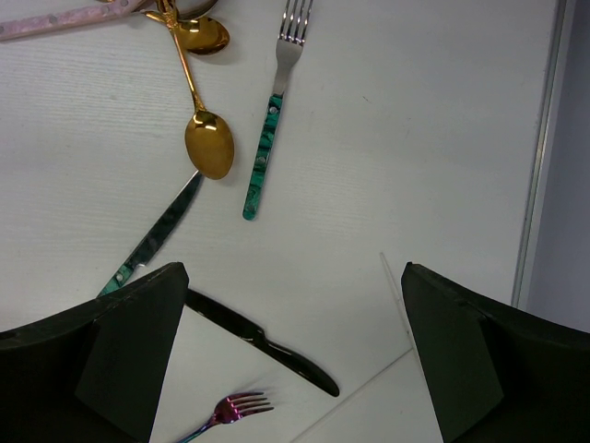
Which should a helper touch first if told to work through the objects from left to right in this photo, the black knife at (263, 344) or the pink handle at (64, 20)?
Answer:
The pink handle
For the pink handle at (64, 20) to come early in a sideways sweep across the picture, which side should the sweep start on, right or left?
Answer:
Left
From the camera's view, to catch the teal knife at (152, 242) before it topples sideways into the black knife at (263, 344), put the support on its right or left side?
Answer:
Right
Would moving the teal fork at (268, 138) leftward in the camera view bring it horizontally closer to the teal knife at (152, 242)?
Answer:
Yes
